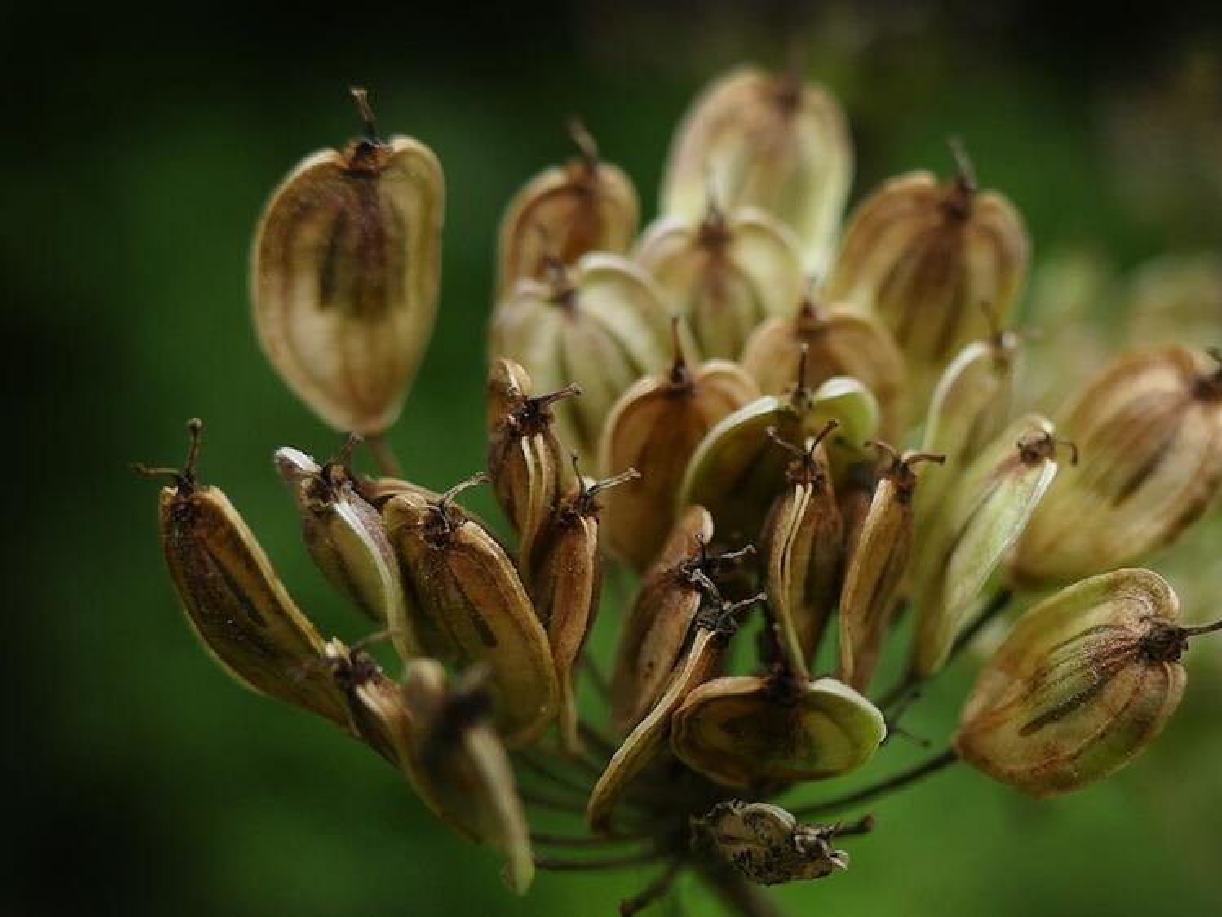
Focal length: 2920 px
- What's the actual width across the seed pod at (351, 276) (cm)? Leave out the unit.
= 0.6
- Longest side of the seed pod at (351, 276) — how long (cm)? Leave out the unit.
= 1.1
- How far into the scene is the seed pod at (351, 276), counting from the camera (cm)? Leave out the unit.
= 9.6
